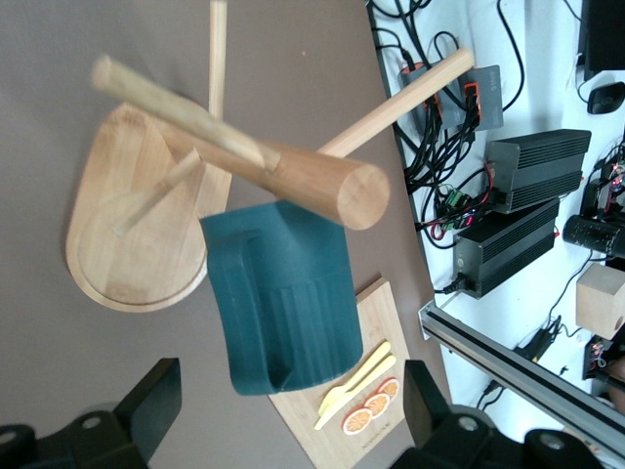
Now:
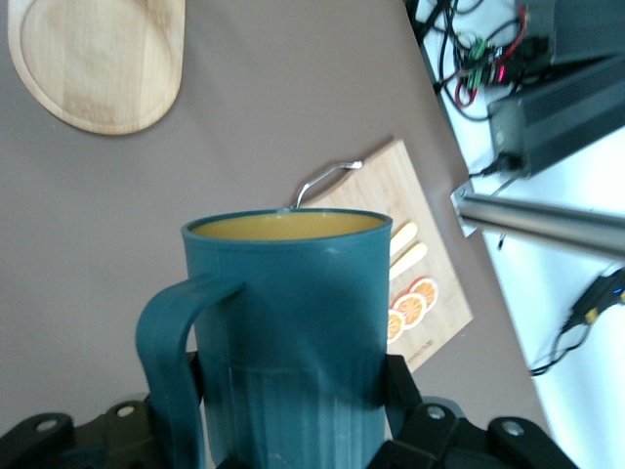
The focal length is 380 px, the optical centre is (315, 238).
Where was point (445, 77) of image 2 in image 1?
[426, 221]
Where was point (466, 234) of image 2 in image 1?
[426, 338]
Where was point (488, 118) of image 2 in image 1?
[453, 245]
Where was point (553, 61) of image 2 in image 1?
[508, 211]
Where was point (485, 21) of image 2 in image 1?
[462, 171]
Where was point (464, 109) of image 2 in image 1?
[436, 241]
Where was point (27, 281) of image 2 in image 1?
hidden
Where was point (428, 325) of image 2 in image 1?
[388, 412]
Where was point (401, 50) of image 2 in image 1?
[396, 206]
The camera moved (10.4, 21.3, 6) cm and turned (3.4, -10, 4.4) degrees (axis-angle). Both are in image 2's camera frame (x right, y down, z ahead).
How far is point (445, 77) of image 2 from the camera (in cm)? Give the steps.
In image 1: (426, 221)
Lens distortion: small
Without the rotation = (426, 221) rotated by (-3.4, 10, -4.4) degrees = (501, 231)
Parallax in y = 231 - 77 = 154 px
Pixels from centre = 231 - 238 = -7 px
Depth = (focal length × move down - pixels from centre × move ahead) / parallax = (380 × 21.3 - (-7) × 6) / 154 = (8094 - (-42)) / 154 = 8136 / 154 = 52.8 cm
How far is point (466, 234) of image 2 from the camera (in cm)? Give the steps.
In image 1: (426, 338)
Lens distortion: small
Without the rotation = (426, 338) rotated by (-3.4, 10, -4.4) degrees = (515, 358)
Parallax in y = 358 - 234 = 124 px
Pixels from centre = 358 - 238 = 120 px
Depth = (focal length × move down - pixels from centre × move ahead) / parallax = (380 × 21.3 - 120 × 6) / 124 = (8094 - 720) / 124 = 7374 / 124 = 59.5 cm
